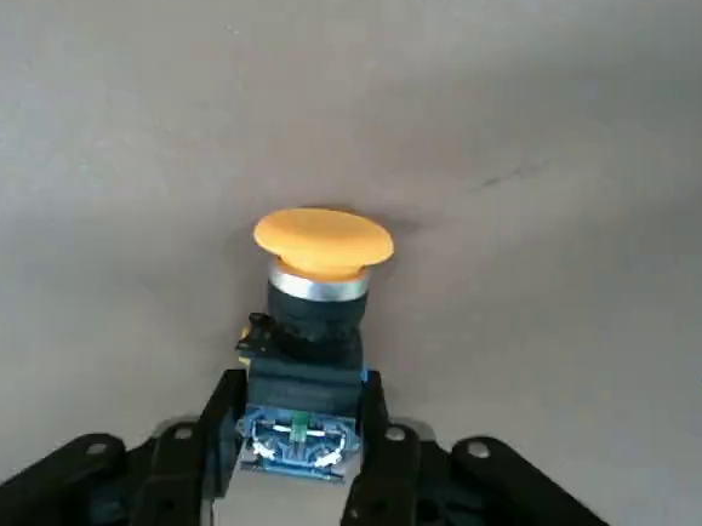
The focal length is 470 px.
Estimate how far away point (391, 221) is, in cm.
14.9
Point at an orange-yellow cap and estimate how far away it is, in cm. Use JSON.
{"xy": [319, 244], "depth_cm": 12.1}
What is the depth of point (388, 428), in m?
0.108
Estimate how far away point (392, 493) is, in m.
0.080
